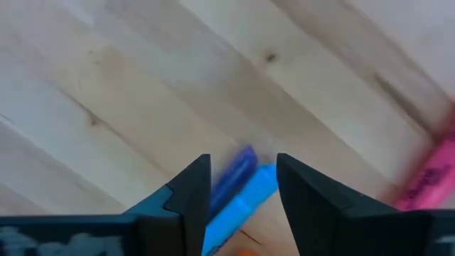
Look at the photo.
Suppose the blue marker at (242, 203) gets towed away from the pink marker at (430, 177). Which side of the blue marker at (242, 203) is at the back, left or right?
right
If the arm carries something sideways from the blue marker at (242, 203) to the pink marker at (430, 177), which direction does it move across the picture, right or left?
right
